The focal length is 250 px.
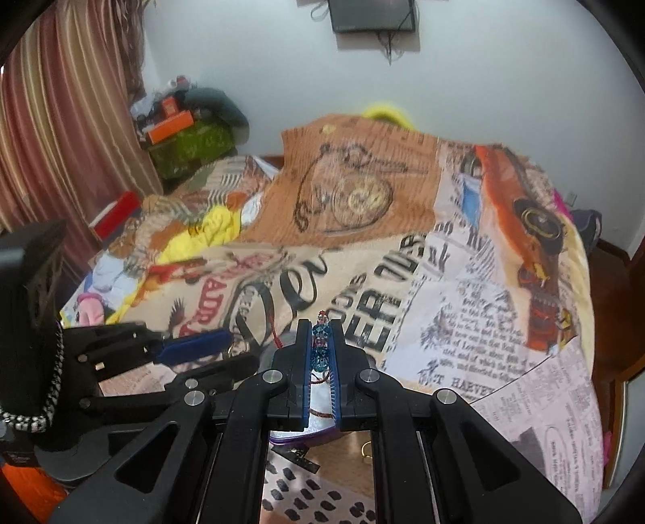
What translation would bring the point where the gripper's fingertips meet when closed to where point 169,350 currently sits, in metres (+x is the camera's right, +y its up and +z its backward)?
(-0.091, -0.016, 0.000)

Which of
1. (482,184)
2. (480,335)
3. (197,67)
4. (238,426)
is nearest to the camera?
(238,426)

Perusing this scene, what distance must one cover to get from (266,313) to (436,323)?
18.9cm

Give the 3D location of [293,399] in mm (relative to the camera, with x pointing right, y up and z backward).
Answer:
(-7, -43, -72)

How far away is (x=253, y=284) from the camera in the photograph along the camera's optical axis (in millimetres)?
295

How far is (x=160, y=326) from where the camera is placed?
276 mm

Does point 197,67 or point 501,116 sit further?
point 197,67

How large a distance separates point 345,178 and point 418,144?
0.27 meters

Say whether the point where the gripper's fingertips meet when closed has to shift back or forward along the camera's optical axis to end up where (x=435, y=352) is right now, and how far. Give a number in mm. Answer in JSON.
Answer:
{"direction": "forward", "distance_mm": 78}

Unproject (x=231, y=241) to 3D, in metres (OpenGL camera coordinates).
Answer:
(-0.189, 0.057, -0.544)

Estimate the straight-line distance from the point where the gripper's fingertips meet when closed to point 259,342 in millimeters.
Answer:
156

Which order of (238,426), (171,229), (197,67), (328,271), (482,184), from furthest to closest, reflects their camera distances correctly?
1. (197,67)
2. (171,229)
3. (482,184)
4. (328,271)
5. (238,426)

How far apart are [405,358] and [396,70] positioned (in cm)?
128.8

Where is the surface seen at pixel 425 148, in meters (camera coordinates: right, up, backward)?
(0.298, 0.315, -0.567)

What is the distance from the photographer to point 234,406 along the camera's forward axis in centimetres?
6.3

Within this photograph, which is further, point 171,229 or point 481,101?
point 481,101

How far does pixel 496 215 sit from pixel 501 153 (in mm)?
238

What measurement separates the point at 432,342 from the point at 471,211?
336 mm

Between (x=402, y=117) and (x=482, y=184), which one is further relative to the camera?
(x=402, y=117)

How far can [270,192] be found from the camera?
60.3 centimetres

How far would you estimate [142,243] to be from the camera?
2.292 feet

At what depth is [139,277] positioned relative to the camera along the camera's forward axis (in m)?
0.59

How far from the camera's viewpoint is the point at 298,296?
0.30 metres

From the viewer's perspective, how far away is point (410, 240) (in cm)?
32.9

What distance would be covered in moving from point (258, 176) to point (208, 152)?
0.76m

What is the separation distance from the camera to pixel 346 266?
1.039 ft

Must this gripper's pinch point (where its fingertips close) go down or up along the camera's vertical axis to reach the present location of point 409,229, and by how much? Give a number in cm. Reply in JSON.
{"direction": "up", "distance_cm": 9.7}
